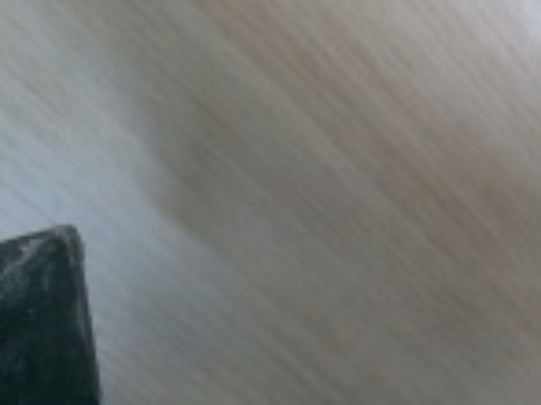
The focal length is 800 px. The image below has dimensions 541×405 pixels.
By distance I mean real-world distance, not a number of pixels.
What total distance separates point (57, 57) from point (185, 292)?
0.037 m

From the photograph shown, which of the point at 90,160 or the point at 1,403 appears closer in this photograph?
the point at 1,403

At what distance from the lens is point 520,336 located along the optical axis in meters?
0.121

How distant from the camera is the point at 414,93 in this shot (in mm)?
111

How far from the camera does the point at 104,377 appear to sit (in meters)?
0.127

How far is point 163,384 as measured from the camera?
12.7 centimetres

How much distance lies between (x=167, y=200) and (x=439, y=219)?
0.039 meters

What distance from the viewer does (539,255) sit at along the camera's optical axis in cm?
11.6

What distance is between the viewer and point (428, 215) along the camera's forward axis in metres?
0.116

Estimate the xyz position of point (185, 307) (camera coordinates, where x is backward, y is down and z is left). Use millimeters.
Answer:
(-123, 16, 12)

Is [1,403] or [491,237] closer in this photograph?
[1,403]

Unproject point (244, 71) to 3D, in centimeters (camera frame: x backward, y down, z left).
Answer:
(-11.2, -1.8, 0.3)

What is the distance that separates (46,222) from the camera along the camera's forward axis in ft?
0.394

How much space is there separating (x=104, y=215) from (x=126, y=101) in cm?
1.7

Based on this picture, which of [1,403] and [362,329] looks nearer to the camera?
[1,403]

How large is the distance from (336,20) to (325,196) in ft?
0.081

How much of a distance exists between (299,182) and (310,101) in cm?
1.2

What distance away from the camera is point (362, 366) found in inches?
4.87

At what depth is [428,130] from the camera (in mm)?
112

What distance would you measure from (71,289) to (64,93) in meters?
0.036

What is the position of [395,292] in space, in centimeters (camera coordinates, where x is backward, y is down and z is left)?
(-12.0, 1.4, -1.9)
